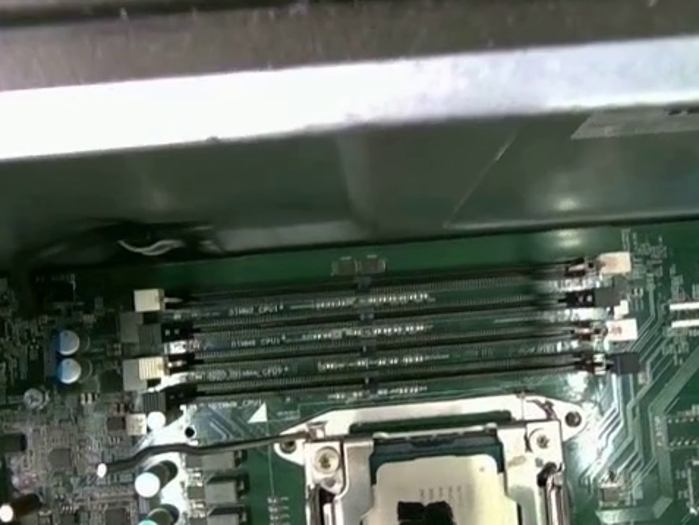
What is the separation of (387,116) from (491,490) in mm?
161

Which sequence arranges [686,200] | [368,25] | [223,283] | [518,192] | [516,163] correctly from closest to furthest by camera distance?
[368,25] < [516,163] < [518,192] < [686,200] < [223,283]

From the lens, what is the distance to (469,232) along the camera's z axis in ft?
0.625

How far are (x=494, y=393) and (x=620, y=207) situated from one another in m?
0.071

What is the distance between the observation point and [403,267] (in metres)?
0.192

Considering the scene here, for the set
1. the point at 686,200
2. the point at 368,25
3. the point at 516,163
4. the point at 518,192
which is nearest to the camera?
the point at 368,25

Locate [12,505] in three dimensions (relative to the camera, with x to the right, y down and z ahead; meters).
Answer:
(-0.105, 0.076, 0.181)

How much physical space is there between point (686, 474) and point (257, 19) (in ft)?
0.663

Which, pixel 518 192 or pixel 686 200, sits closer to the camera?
pixel 518 192

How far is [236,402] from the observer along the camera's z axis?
0.626 feet

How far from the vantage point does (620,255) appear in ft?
0.566

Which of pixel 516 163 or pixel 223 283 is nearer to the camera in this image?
pixel 516 163

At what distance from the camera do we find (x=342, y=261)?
193mm

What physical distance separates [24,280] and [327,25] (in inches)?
6.08

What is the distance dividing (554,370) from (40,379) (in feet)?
0.559

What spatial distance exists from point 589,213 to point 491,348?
2.08 inches

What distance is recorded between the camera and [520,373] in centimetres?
18.6

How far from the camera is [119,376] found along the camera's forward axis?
0.194 m

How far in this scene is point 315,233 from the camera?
0.607 feet

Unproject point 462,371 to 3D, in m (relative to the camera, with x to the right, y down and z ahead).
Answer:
(0.037, 0.036, 0.187)

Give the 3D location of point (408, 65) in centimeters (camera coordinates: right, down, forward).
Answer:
(0.5, -1.5, 4.6)

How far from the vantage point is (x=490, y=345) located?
0.187m

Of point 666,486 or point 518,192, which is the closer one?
point 518,192
